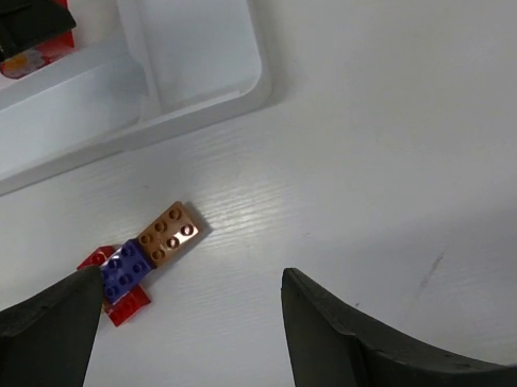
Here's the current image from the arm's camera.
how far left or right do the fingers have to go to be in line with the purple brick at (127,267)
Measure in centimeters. 5.8 centimeters left
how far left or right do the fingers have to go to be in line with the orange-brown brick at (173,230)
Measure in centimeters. 2.0 centimeters left
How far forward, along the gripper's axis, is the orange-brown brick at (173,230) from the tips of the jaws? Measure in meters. 0.127 meters
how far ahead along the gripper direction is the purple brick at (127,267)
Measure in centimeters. 10.7 centimeters
